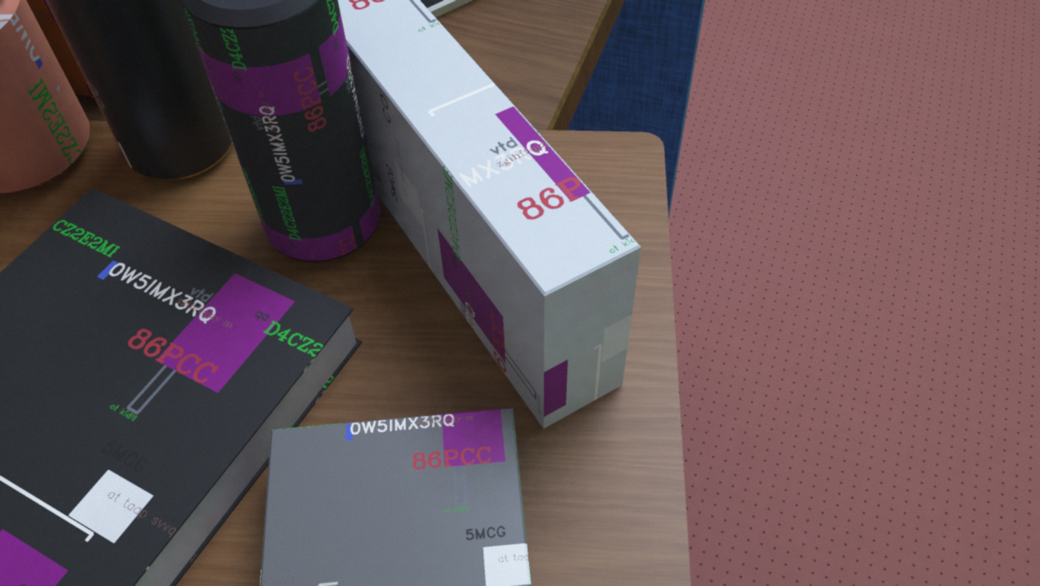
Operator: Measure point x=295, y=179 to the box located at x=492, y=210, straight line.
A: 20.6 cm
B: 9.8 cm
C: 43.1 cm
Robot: B
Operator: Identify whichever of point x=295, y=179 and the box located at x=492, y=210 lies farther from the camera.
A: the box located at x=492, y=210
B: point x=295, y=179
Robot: B
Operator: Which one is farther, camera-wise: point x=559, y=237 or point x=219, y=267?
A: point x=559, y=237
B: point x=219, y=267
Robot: B
